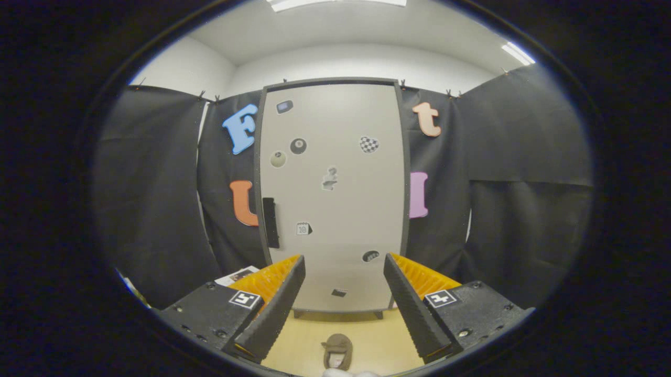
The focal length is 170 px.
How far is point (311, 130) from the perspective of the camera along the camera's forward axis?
38.1 centimetres

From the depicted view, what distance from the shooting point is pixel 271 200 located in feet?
1.321

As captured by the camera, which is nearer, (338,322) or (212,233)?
(338,322)

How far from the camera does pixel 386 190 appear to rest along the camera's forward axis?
39.0cm

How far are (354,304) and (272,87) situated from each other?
0.800m

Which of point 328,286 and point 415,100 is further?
point 415,100

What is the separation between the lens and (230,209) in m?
0.882

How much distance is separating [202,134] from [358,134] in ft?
3.875

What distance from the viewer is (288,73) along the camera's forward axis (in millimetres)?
911

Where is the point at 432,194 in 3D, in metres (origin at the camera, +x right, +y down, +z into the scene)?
(0.547, -0.005, 0.927)

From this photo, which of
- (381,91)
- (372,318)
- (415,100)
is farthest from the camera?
(415,100)

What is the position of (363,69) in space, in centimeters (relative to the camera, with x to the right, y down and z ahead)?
(15.8, -101.7, 89.0)

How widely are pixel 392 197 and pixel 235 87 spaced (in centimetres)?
151.0

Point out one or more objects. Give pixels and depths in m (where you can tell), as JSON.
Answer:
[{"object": "tan floor", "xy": [377, 340]}, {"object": "long dark handle", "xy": [270, 222], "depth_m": 0.410}, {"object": "shoe cabinet", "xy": [332, 193], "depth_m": 0.397}]

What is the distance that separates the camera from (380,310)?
1.484 feet

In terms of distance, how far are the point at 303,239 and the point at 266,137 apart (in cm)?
31.2

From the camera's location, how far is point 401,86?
2.875ft

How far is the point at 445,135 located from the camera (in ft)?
2.913
